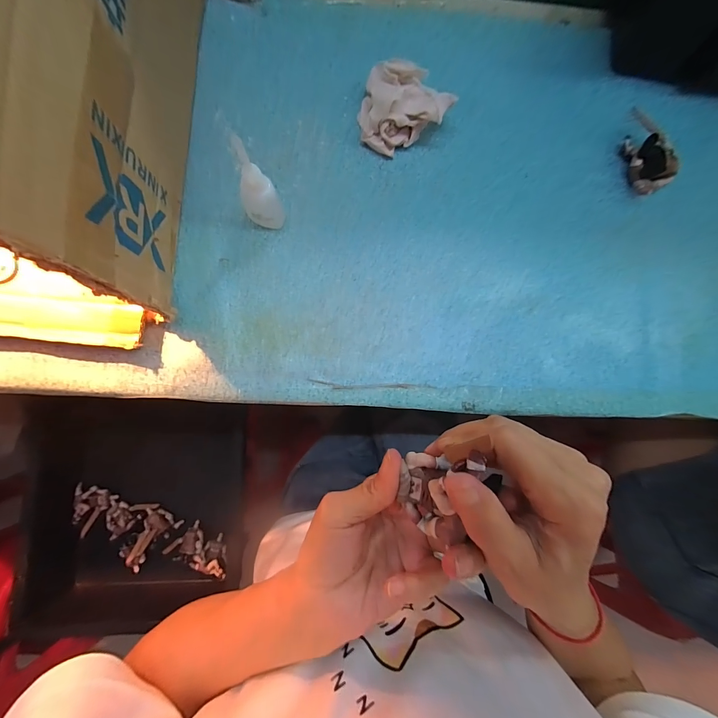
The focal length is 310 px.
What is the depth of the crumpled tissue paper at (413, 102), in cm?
29.5
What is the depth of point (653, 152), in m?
0.296
